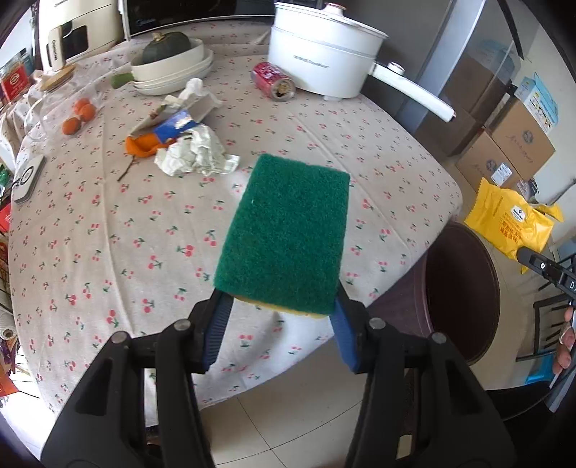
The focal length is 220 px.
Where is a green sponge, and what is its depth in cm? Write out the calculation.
Location: (280, 257)
Opposite edges: (232, 221), (342, 246)
Size in pixels = √((342 − 232)² + (246 − 221)²) = 113 px
True size ≈ 5.6 cm
Depth = focal length × true size ÷ size in pixels = 220 × 5.6 ÷ 113 = 10.9 cm
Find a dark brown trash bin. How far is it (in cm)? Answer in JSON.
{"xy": [449, 293], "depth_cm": 38.6}
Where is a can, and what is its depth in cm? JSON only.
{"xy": [269, 78], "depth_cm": 30.9}
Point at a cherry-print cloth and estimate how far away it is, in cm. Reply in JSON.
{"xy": [107, 255], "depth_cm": 18.0}
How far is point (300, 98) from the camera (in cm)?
36.3
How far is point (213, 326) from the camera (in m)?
0.080
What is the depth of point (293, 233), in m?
0.108
